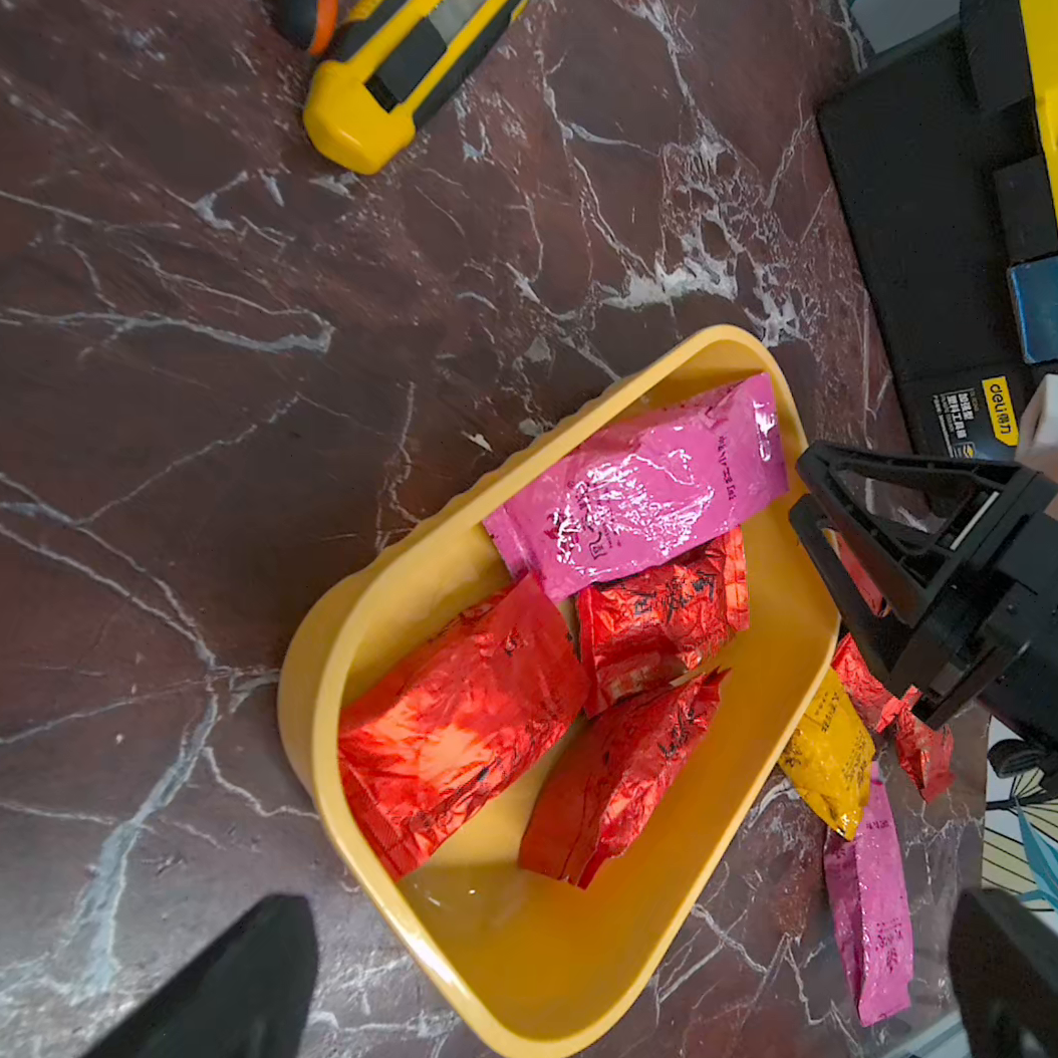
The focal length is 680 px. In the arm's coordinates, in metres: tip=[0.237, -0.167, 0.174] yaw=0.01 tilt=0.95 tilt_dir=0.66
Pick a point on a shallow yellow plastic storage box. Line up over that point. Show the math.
Shallow yellow plastic storage box: at (536, 955)
Going straight down, the gripper lands at: (330, 780)
Error right in the image: about 0.087 m
Error up in the image: about -0.082 m
Image right, in the arm's axes = (cos(yaw), sin(yaw)) = (cos(0.01), sin(0.01)) = (1.000, 0.010)
Image up, in the arm's axes = (-sin(yaw), cos(yaw)) = (-0.010, 1.000)
Move = error right * image right + error up * image up = 0.087 * (1.000, 0.010) + (-0.082) * (-0.010, 1.000) = (0.088, -0.081) m
Target = tip + move = (0.237, -0.167) + (0.088, -0.081) = (0.325, -0.248) m
Distance to move = sqrt(0.088^2 + (-0.081)^2) = 0.120 m
Lined up already (within 0.02 m)? 0.120 >= 0.02, so no
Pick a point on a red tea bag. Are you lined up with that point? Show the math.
Red tea bag: at (616, 771)
Going straight down, the gripper lands at: (330, 780)
Error right in the image: about 0.112 m
Error up in the image: about -0.024 m
Image right, in the arm's axes = (cos(yaw), sin(yaw)) = (cos(0.01), sin(0.01)) = (1.000, 0.010)
Image up, in the arm's axes = (-sin(yaw), cos(yaw)) = (-0.010, 1.000)
Move = error right * image right + error up * image up = 0.112 * (1.000, 0.010) + (-0.024) * (-0.010, 1.000) = (0.112, -0.023) m
Target = tip + move = (0.237, -0.167) + (0.112, -0.023) = (0.349, -0.190) m
Distance to move = sqrt(0.112^2 + (-0.023)^2) = 0.114 m
Lined up (within 0.02 m)? 0.114 >= 0.02, so no
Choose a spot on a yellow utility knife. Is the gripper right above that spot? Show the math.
Yellow utility knife: at (429, 22)
Going straight down, the gripper lands at: (330, 780)
Error right in the image: about 0.049 m
Error up in the image: about 0.224 m
Image right, in the arm's axes = (cos(yaw), sin(yaw)) = (cos(0.01), sin(0.01)) = (1.000, 0.010)
Image up, in the arm's axes = (-sin(yaw), cos(yaw)) = (-0.010, 1.000)
Move = error right * image right + error up * image up = 0.049 * (1.000, 0.010) + 0.224 * (-0.010, 1.000) = (0.047, 0.224) m
Target = tip + move = (0.237, -0.167) + (0.047, 0.224) = (0.284, 0.057) m
Distance to move = sqrt(0.047^2 + 0.224^2) = 0.229 m
Lined up (within 0.02 m)? 0.229 >= 0.02, so no
